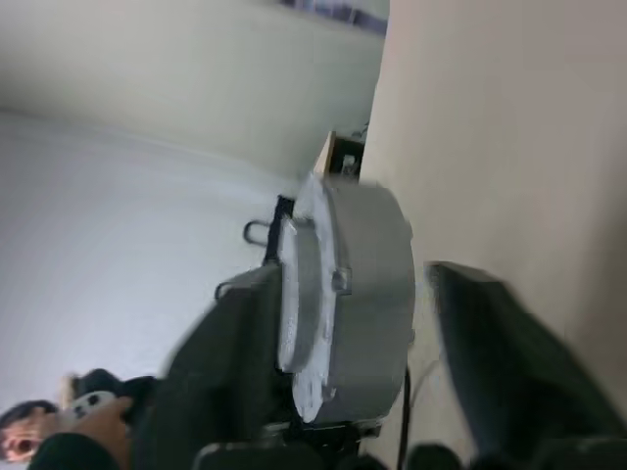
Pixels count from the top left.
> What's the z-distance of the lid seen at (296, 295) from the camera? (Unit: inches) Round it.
4 in
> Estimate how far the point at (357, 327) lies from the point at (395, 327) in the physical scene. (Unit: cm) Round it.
1 cm
